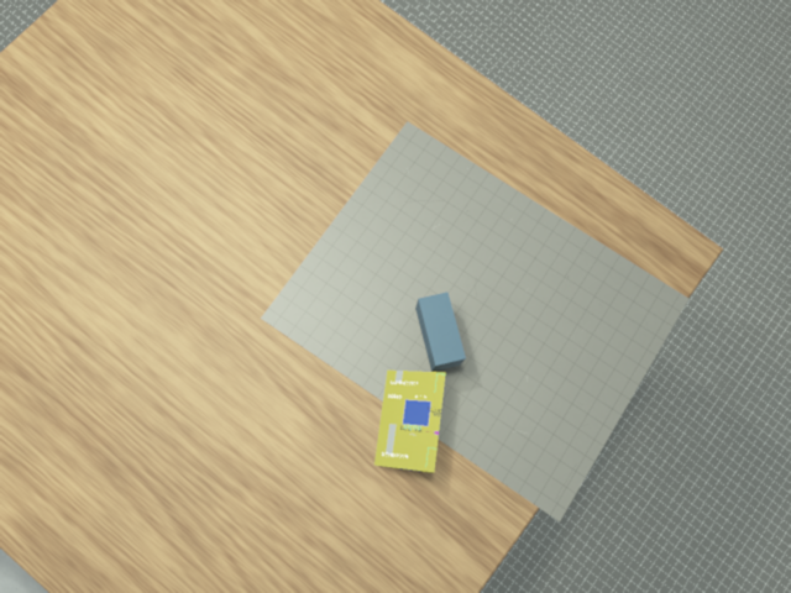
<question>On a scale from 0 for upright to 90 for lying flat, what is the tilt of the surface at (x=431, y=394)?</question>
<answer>58 deg.</answer>
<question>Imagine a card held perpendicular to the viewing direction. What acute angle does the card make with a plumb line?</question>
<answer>75 deg.</answer>
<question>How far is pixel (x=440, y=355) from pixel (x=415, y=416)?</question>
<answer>6.3 centimetres.</answer>
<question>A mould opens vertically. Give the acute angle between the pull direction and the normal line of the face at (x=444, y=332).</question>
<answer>0 deg.</answer>
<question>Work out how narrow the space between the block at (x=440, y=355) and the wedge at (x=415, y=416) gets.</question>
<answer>0.4 centimetres.</answer>
